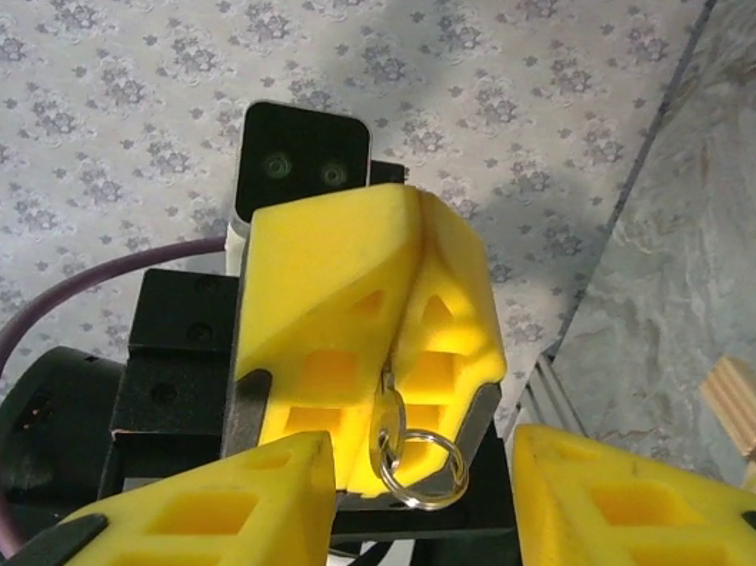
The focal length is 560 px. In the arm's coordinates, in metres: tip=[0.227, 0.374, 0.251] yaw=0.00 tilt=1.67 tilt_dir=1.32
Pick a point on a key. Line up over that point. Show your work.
Key: pixel (392, 403)
Spot straight below the gripper: (424, 454)
Gap right in the picture ~ 0.004 m
Gap up in the picture ~ 0.005 m
Picture right, in the arm's axes = (cos(yaw), sin(yaw)) = (cos(0.00), sin(0.00)) = (1.000, 0.000)
Picture up, in the arm's axes = (-sin(yaw), cos(yaw)) = (0.000, 1.000)
Move = gap right * picture right + gap up * picture up = 0.004 * (1.000, 0.000) + 0.005 * (0.000, 1.000) = (0.004, 0.005) m
Goal = tip + move = (0.227, 0.374) + (0.004, 0.005) = (0.231, 0.379) m
Length of the move = sqrt(0.004**2 + 0.005**2) = 0.006 m
Lined up before the move (within 0.02 m)? 0.006 < 0.02, so yes
